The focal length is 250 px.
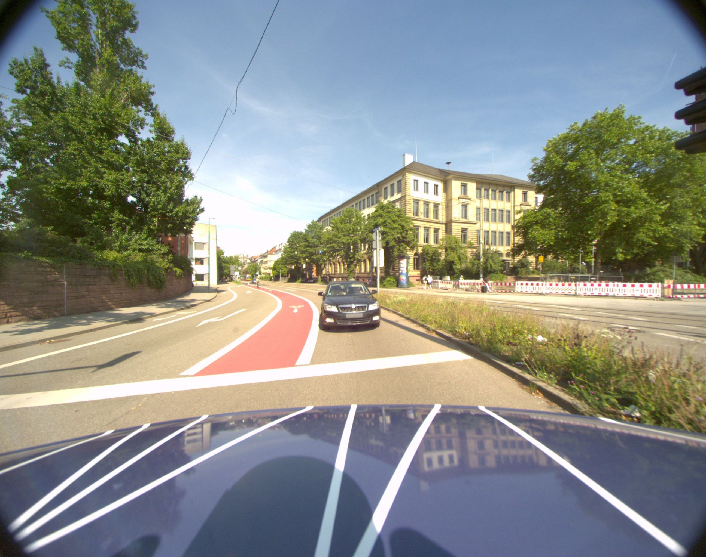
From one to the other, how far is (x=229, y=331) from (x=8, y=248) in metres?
9.98

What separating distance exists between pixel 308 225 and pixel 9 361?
59.0 m

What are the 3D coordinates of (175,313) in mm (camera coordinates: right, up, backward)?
(-9764, -1774, -13541)

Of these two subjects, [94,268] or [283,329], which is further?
[94,268]

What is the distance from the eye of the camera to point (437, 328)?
675 centimetres

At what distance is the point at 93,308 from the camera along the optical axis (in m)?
11.9

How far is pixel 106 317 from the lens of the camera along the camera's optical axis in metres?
11.3

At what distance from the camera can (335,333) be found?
7.52 meters

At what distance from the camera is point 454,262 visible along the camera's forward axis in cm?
3632

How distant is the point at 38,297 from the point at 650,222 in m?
46.4

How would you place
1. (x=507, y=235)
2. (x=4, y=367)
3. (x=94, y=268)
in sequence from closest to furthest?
(x=4, y=367) → (x=94, y=268) → (x=507, y=235)

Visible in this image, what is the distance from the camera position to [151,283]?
15.9 metres

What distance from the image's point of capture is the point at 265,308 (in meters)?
14.4

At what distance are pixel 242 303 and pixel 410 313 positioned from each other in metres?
13.7

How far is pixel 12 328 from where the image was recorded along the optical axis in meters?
8.79

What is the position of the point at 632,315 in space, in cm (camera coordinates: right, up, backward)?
(1135, -141, -1013)

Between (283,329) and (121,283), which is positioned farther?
(121,283)

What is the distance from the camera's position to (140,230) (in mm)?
21467

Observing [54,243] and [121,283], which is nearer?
[54,243]

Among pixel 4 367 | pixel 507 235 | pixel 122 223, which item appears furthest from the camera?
pixel 507 235

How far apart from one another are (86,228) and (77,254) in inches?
568

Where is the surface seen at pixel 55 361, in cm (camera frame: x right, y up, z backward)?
(-676, -181, -561)

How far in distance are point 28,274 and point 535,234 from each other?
135 ft
